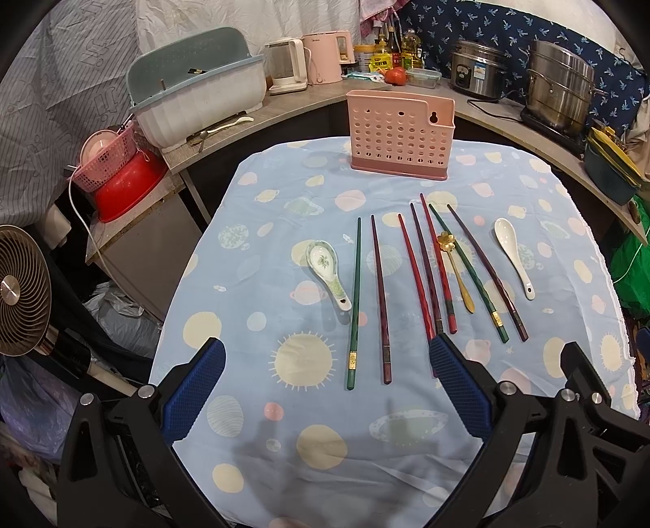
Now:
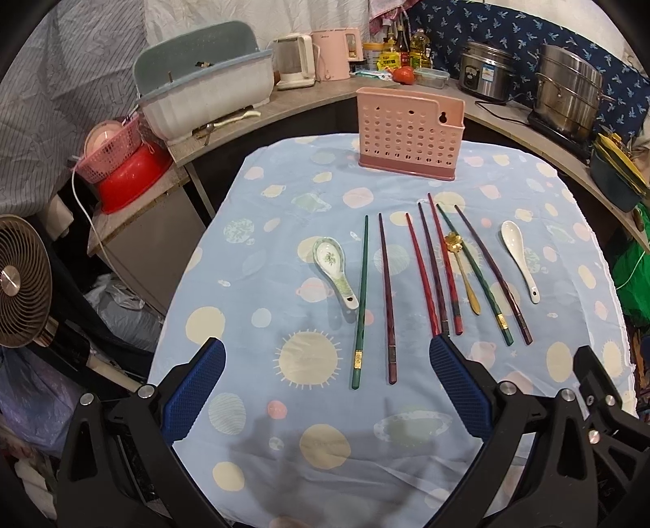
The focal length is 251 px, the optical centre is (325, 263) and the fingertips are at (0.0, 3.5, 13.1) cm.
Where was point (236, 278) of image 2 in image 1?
[231, 283]
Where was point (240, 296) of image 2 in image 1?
[235, 300]
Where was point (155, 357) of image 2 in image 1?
[154, 363]
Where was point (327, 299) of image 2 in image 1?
[321, 302]
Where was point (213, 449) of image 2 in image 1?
[212, 452]
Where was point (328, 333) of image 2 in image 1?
[322, 335]
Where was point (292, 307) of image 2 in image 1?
[287, 310]
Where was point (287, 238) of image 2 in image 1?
[280, 242]
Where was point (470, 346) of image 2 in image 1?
[465, 344]
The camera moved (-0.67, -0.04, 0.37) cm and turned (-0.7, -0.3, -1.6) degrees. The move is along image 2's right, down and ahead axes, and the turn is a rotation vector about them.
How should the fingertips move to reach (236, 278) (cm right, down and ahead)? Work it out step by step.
Match in image 1: (231, 283)
Lens distortion: small
Without the rotation = (231, 283) rotated by (0.7, 0.3, 1.6) degrees = (232, 277)
Disparity in x = 232 - 236 = -4 px, too small to triangulate
Depth by eye ≈ 32.1 cm
Right of the camera ≈ -11.9 cm
Down from the camera ≈ 1.9 cm
From the fingertips = (right, down, depth) - fingertips = (-11.9, 1.9, 32.1) - (0.0, 3.5, 13.1) = (-11.9, -1.6, 19.0) cm
If I closed now, would that point be between the fingertips? no
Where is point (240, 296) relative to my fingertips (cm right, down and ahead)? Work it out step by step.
Match in image 1: (235, 300)
Lens distortion: small
Without the rotation = (235, 300) rotated by (0.7, 0.3, 1.6) degrees = (236, 294)
Disparity in x = 236 - 240 = -4 px, too small to triangulate
Depth by eye ≈ 30.3 cm
Right of the camera ≈ -10.8 cm
Down from the camera ≈ 4.1 cm
From the fingertips = (right, down, depth) - fingertips = (-10.8, 4.1, 30.3) - (0.0, 3.5, 13.1) = (-10.8, 0.6, 17.2) cm
If I closed now, would that point be between the fingertips? no
